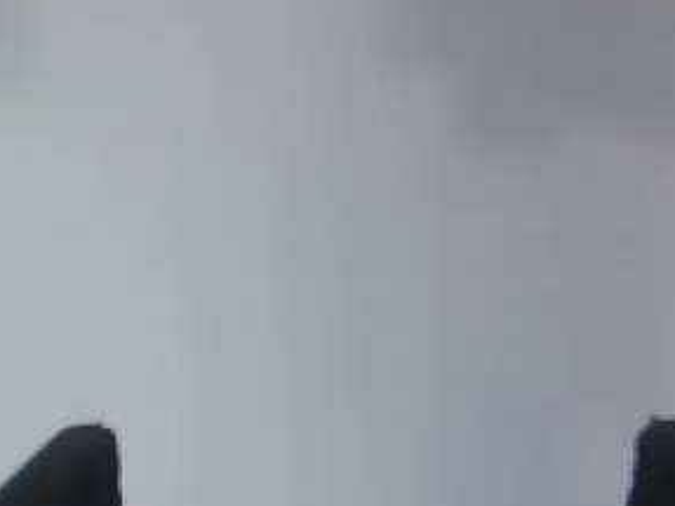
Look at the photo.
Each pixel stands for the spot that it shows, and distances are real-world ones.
straight-line distance the spot at [95, 20] to the spot at [342, 450]: 5.1 inches
the spot at [575, 198] ↔ the spot at [572, 107] distance: 1.0 inches
est. distance the spot at [466, 128] to the spot at [412, 478]: 3.7 inches
the spot at [412, 478] distance to camera: 12.3 inches
depth to the spot at [419, 102]: 12.1 inches
